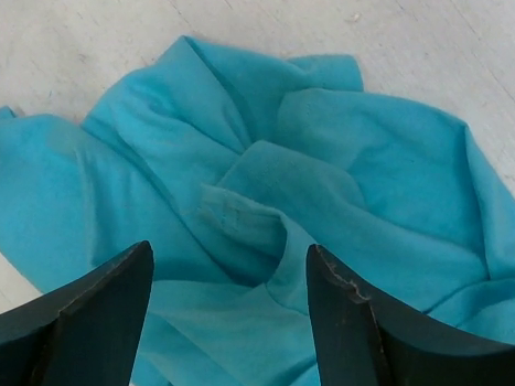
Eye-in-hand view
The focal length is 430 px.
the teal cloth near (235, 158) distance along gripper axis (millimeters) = 61
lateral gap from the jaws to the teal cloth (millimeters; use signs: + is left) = -1
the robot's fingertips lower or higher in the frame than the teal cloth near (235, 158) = lower
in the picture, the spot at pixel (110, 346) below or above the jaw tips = below
